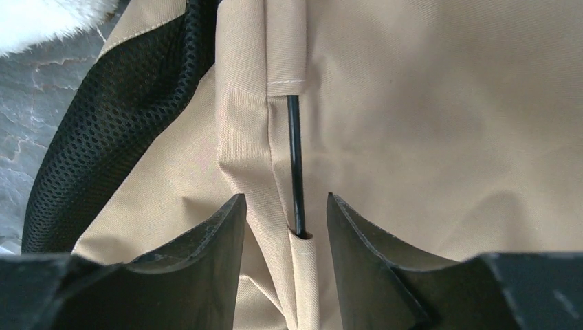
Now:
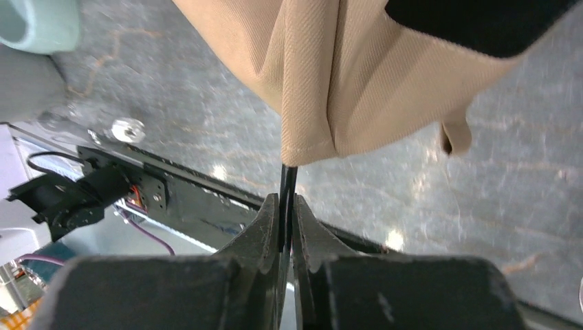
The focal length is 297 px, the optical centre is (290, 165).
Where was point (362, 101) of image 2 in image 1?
moved
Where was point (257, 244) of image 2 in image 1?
on the gripper
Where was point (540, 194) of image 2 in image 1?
out of view
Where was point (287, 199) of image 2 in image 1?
on the gripper
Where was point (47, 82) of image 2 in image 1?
out of view
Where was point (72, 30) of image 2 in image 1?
out of view
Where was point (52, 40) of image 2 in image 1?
out of view
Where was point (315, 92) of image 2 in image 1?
moved
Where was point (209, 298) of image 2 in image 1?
on the gripper
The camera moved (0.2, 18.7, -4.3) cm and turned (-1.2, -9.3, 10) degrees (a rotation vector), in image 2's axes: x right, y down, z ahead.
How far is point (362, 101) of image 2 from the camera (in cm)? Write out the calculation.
Same point in image 1: it moved, so can't triangulate
Estimated depth ≈ 10.9 cm
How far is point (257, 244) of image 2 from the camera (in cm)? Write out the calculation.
Same point in image 1: it moves with the camera, so can't triangulate
Estimated depth ≈ 8.5 cm
